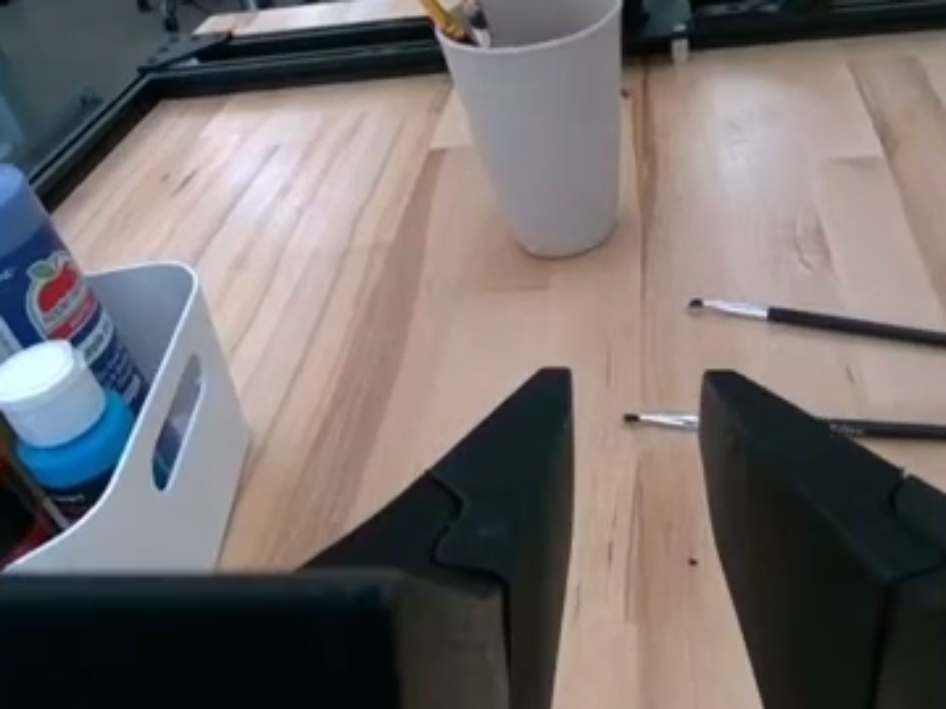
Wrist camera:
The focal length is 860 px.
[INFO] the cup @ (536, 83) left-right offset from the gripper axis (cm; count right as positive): -2.3
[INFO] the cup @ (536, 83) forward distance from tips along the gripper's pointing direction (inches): 10.6
